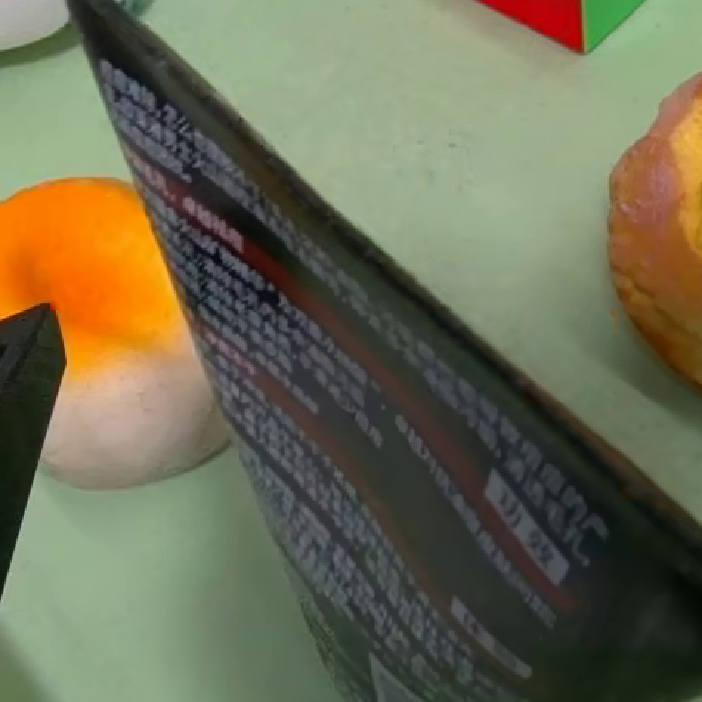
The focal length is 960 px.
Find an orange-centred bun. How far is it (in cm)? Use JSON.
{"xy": [61, 246], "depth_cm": 18.3}
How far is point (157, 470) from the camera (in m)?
0.188
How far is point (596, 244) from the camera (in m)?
0.202
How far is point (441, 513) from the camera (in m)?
0.072
